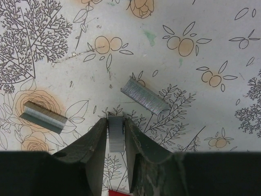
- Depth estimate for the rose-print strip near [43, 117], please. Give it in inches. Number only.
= 5.6
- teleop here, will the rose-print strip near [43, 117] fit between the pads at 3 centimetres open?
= Yes.
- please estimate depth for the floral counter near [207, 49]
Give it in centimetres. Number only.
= 12.8
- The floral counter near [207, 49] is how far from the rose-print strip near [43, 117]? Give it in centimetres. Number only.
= 13.6
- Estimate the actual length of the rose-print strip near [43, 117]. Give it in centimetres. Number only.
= 3.5
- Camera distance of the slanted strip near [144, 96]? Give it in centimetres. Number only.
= 13.5
